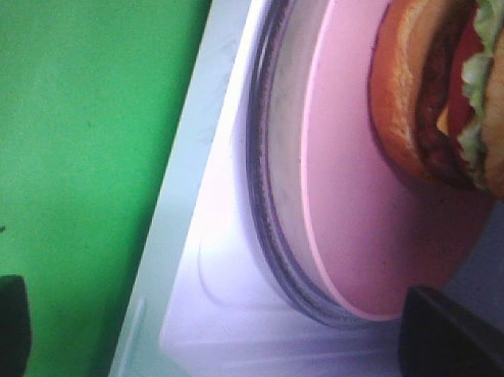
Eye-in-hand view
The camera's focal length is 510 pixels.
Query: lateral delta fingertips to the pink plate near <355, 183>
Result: Right 68 millimetres
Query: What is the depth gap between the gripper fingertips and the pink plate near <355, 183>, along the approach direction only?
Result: Approximately 132 millimetres
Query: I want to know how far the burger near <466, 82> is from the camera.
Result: Approximately 201 millimetres
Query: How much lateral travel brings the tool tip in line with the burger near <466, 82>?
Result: Right 97 millimetres
